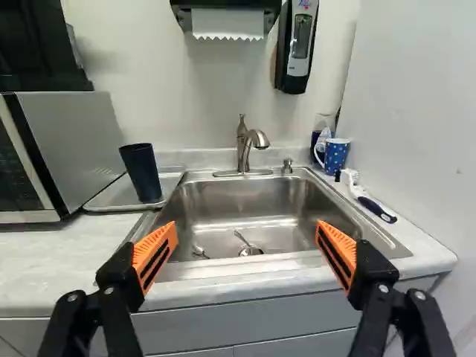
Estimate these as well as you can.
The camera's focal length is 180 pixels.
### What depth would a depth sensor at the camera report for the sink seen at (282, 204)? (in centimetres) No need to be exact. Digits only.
77

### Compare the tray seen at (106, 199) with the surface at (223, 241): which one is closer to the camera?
tray seen at (106, 199)

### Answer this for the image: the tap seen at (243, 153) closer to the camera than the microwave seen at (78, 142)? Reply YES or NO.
NO

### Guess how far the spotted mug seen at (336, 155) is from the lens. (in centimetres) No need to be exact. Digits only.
69

